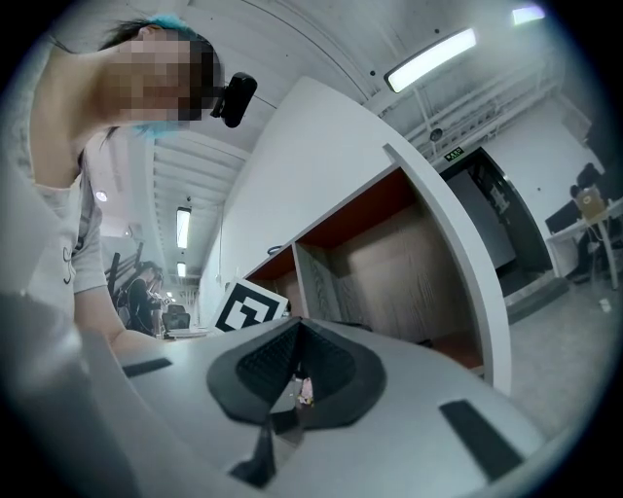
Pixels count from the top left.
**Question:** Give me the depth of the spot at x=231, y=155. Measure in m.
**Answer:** About 1.487 metres.

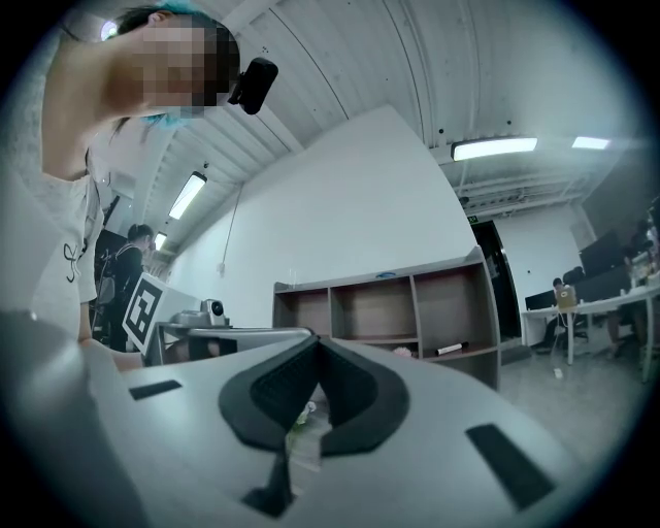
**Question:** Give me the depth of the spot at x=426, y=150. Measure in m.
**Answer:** About 0.723 metres.

